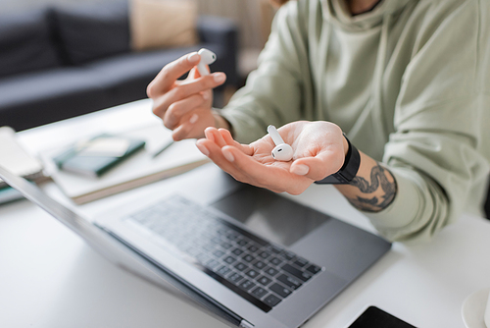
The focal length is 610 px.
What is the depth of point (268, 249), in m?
0.763
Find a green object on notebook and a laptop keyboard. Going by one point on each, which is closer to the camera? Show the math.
Green object on notebook: pixel (97, 154), depth ≈ 100.5 cm
Laptop keyboard: pixel (227, 250), depth ≈ 76.7 cm
Compare the depths: 76.7 < 100.5
Closer to the camera: laptop keyboard
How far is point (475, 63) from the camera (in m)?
0.787
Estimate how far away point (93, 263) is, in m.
0.774
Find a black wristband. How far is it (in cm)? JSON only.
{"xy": [345, 168], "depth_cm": 67.0}
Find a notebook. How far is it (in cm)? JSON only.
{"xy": [128, 167], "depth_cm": 99.3}
